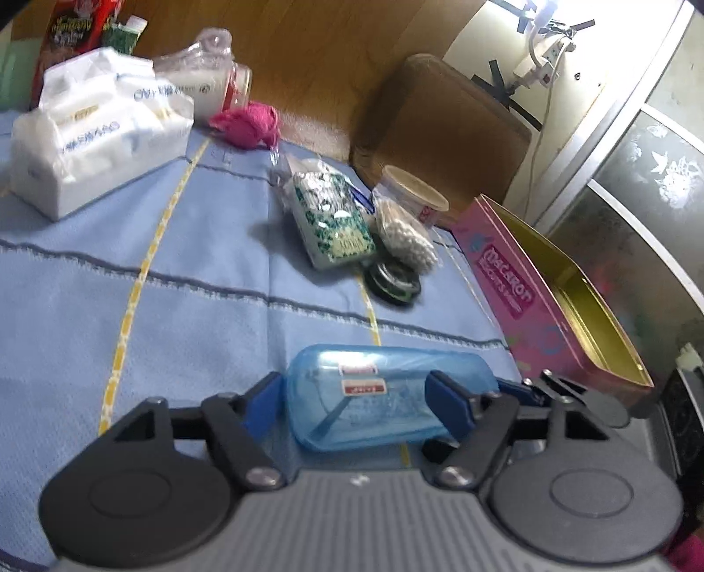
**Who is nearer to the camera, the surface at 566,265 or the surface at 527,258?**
The surface at 527,258.

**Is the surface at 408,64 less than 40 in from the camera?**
Yes.

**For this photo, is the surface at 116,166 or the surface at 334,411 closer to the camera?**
The surface at 334,411.

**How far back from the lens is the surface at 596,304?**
19.3 in.

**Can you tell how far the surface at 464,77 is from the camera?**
18.8 in.

